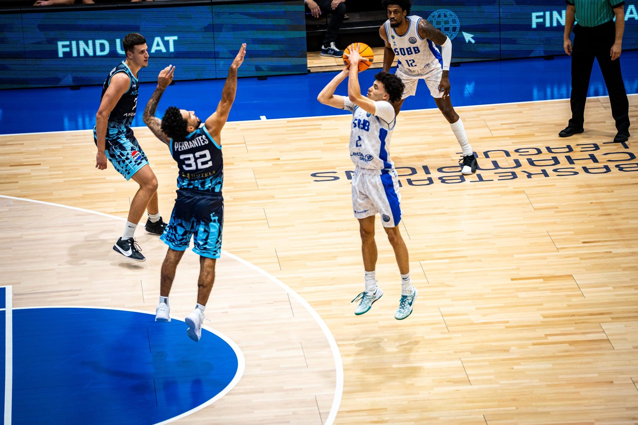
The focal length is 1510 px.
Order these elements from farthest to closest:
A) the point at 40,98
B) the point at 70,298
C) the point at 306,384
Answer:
the point at 40,98 → the point at 70,298 → the point at 306,384

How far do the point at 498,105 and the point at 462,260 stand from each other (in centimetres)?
782

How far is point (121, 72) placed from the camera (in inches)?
519

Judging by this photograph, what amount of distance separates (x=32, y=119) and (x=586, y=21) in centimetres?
802

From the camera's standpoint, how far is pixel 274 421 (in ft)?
32.0

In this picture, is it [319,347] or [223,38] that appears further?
[223,38]

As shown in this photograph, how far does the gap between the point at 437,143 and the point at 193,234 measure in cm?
802

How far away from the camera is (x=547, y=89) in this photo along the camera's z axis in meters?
22.2

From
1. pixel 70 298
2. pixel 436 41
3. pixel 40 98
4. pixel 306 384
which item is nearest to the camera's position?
pixel 306 384

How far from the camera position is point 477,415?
9.70m

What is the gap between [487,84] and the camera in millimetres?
22828

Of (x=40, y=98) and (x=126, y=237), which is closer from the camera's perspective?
(x=126, y=237)

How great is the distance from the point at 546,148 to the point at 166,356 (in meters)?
8.01

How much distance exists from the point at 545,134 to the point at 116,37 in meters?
7.53

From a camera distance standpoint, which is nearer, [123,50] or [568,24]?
[568,24]

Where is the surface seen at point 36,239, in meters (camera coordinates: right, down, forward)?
(-2.76, 0.26, 14.78)

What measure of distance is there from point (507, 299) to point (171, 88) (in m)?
12.0

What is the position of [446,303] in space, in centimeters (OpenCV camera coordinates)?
(103, 73, 1216)

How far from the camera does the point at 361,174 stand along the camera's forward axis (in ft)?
36.2

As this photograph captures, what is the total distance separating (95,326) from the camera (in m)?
12.0

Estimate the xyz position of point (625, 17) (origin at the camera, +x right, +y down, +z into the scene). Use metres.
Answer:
(5.04, -3.21, 24.87)

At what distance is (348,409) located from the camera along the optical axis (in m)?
9.92

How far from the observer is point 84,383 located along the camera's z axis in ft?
34.8
